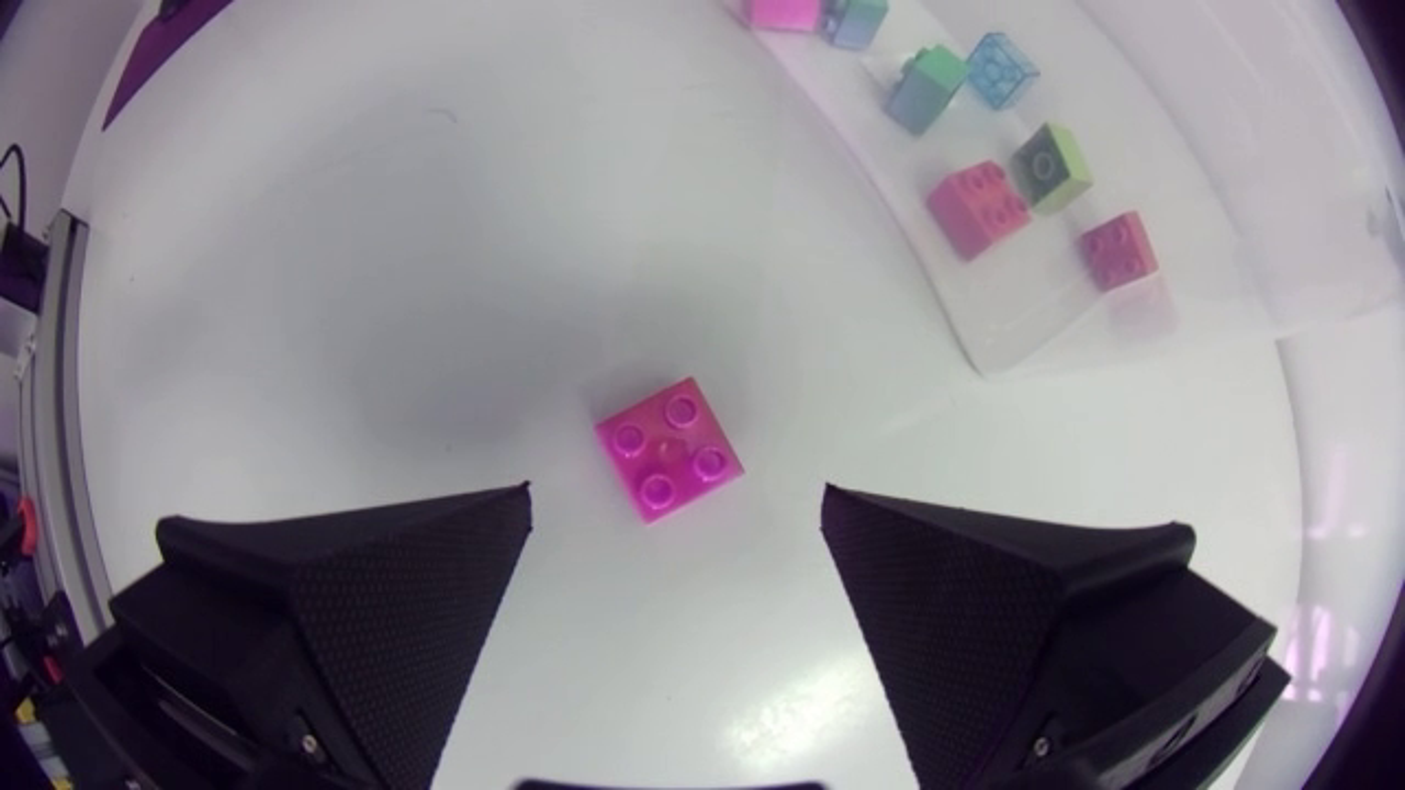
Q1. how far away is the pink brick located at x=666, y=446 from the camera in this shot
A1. 13.5 cm.

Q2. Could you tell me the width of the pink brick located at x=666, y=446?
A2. 3.1 cm.

